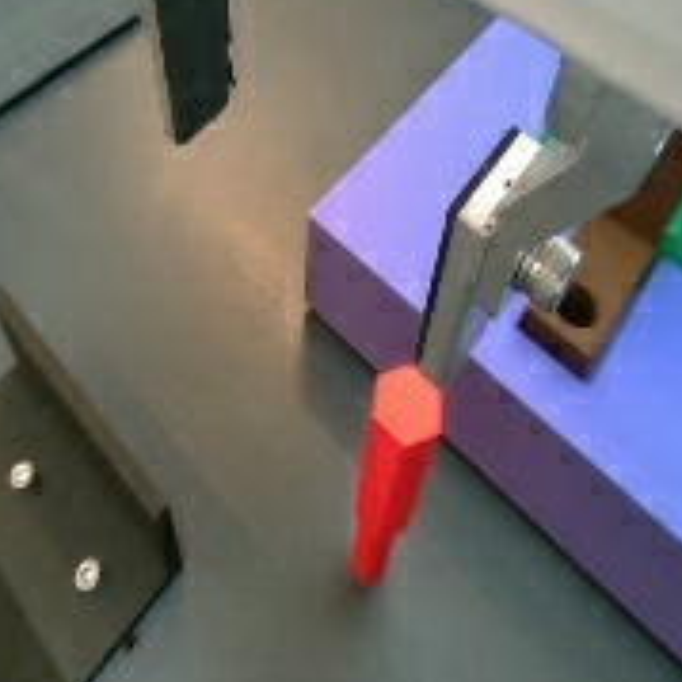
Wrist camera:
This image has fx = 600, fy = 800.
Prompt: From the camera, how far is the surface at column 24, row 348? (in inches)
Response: Roughly 10 in

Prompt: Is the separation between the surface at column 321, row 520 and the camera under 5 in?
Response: No

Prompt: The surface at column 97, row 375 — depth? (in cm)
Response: Roughly 29 cm

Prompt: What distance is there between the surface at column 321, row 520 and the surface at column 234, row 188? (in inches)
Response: Roughly 7 in

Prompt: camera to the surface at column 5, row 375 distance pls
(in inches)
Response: Roughly 11 in

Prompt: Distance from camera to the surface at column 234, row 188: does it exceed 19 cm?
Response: Yes

